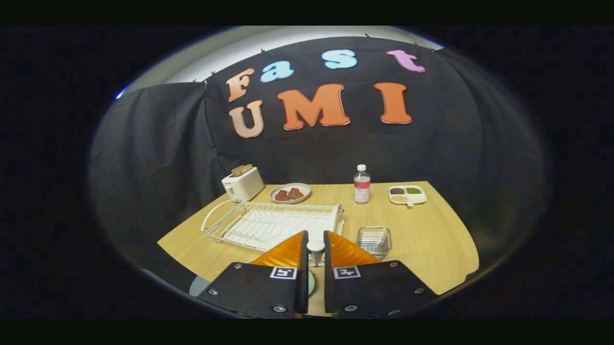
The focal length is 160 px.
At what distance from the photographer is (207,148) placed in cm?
110.8

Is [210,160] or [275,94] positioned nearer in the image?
[275,94]

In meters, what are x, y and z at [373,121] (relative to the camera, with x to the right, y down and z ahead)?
(0.307, -0.327, 0.693)

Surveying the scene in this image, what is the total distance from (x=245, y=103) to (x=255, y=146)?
359mm

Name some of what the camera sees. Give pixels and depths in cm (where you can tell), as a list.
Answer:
- wooden table (432,239): 31.7 cm
- pale green plate (312,283)
- white toaster (243,184): 69.6 cm
- small metal basket (374,239): 36.4 cm
- divided white dish (407,194): 55.9 cm
- spoon (315,246)

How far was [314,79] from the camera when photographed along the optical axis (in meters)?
0.67

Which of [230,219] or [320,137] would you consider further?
[320,137]

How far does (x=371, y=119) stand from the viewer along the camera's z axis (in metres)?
0.69

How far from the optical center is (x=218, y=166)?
1171 mm

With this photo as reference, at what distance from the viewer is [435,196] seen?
20.04 inches

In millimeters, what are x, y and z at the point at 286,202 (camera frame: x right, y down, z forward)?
(-106, 117, 651)

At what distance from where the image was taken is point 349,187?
0.75 metres

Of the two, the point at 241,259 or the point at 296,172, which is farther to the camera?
the point at 296,172

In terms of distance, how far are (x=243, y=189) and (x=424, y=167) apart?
0.96 meters

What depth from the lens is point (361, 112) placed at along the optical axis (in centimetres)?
68.9

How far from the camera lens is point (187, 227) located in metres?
0.53

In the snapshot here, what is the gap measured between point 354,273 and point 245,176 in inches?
29.19

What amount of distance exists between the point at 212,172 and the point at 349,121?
1137 millimetres
